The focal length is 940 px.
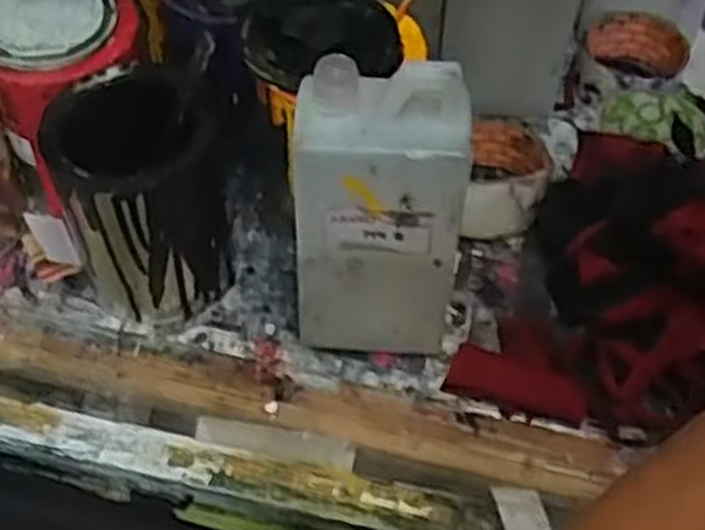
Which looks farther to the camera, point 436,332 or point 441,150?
point 436,332

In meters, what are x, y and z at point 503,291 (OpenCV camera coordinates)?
(0.104, 0.018, 0.656)

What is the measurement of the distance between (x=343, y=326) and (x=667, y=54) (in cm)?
39.2

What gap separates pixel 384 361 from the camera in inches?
24.47

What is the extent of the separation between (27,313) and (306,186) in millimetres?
256

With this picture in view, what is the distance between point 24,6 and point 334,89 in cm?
24.9

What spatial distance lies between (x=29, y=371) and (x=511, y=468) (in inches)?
12.51

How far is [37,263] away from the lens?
2.175ft

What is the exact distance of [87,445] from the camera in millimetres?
543

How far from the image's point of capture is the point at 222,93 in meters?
0.673

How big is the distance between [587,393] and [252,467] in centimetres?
21.4

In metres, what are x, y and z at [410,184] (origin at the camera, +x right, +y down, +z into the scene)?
(0.031, -0.042, 0.498)

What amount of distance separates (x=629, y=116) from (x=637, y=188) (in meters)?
0.096

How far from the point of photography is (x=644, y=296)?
2.012ft

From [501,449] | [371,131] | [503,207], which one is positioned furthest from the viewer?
[503,207]

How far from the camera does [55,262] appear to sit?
65.7 cm

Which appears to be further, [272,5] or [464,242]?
[464,242]

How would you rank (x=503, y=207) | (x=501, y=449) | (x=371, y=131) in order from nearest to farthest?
(x=371, y=131) < (x=501, y=449) < (x=503, y=207)

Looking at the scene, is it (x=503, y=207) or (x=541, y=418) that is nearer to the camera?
(x=541, y=418)

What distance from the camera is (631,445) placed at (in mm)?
593

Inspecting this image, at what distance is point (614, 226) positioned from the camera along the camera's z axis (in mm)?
631

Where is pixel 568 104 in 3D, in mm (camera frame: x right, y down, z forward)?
(176, -131, 774)

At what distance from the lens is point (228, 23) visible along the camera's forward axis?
2.006 feet
